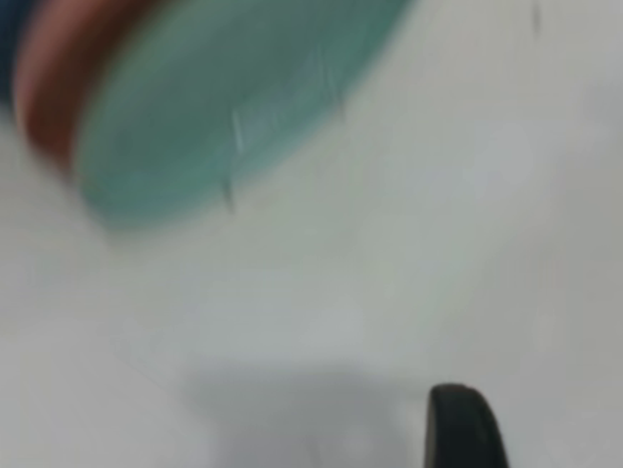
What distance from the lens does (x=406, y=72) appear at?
509 mm

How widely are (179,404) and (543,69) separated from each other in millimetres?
282

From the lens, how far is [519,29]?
0.513 metres

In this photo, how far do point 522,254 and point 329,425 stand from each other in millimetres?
145

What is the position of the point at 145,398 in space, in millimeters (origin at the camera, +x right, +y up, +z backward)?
(-92, -91, -483)

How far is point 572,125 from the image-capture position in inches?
19.93

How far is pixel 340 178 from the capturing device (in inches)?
19.70

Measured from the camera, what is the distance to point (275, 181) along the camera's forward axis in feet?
1.639

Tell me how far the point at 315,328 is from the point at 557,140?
0.175m

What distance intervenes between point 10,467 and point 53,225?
0.134 meters

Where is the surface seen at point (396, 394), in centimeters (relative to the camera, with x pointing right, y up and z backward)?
(4.7, -8.9, -48.6)

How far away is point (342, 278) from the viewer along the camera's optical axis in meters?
0.493

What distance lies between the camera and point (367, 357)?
0.488 metres

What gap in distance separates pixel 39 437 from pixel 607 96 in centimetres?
37.2

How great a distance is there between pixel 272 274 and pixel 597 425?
0.650 feet

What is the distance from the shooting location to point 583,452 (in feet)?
1.587

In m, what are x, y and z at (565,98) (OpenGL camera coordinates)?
(0.145, 0.078, -0.508)

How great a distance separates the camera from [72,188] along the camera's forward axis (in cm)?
49.7
